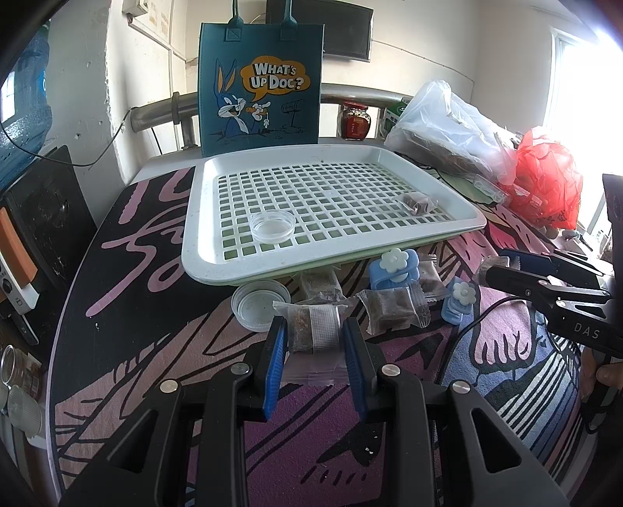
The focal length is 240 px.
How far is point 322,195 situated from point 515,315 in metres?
0.251

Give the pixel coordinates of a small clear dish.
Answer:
[271, 227]

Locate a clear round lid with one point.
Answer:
(259,308)

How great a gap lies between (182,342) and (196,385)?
84 millimetres

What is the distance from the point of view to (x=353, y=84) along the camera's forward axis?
1.368 meters

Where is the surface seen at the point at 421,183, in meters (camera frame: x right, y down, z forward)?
(0.159, -0.114, 0.311)

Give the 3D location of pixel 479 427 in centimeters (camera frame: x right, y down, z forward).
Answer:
(5.0, 5.0, 4.6)

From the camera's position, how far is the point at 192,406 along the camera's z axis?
0.062 metres

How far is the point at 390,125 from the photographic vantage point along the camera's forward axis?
0.541m

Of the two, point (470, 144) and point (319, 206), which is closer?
point (319, 206)

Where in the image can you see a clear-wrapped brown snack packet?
(314, 332)

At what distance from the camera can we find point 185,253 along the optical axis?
153 mm

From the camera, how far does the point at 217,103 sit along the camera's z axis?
1.198ft

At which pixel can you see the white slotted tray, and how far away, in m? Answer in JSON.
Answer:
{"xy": [203, 250], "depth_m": 0.163}

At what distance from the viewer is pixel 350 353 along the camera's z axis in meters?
0.092

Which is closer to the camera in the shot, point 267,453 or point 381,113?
point 267,453

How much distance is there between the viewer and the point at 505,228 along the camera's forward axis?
285 mm

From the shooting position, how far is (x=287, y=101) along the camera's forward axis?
41.6cm

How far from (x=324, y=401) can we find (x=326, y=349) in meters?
0.041

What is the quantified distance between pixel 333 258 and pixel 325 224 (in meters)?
0.076

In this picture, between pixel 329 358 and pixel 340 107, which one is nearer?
pixel 329 358
